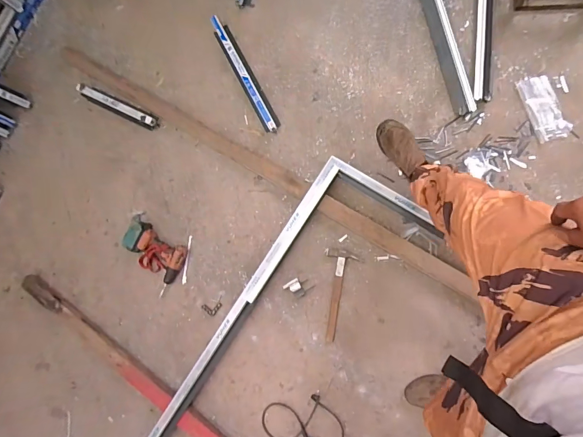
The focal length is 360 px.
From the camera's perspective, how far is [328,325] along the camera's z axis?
1258 millimetres

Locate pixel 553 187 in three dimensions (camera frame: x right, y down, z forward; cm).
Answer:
(83.8, -9.9, 112.2)

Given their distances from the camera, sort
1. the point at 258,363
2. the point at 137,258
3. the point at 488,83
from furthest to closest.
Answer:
the point at 137,258, the point at 258,363, the point at 488,83

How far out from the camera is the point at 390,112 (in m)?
1.27

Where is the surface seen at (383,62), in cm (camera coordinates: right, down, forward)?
(33.2, -56.2, 129.2)

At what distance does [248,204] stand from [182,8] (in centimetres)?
80.4

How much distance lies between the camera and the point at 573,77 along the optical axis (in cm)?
113.6

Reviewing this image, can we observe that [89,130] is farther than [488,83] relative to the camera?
Yes

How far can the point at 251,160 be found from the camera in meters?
1.37

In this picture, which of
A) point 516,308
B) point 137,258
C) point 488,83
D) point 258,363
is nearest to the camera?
point 516,308

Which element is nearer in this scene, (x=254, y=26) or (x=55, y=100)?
(x=254, y=26)

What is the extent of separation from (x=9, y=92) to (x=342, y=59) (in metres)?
1.38

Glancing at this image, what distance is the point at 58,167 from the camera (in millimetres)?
1544

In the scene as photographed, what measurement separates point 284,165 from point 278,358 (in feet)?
2.33

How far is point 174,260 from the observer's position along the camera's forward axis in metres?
1.41

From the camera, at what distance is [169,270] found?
143.1 centimetres

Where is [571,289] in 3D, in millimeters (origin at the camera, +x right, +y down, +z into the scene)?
(352, 89, 438)

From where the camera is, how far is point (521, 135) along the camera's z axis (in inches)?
45.80

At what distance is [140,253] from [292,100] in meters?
0.86

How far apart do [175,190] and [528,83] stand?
4.338ft

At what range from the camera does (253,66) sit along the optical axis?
1383 mm

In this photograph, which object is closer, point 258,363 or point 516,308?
point 516,308

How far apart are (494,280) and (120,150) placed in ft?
4.68
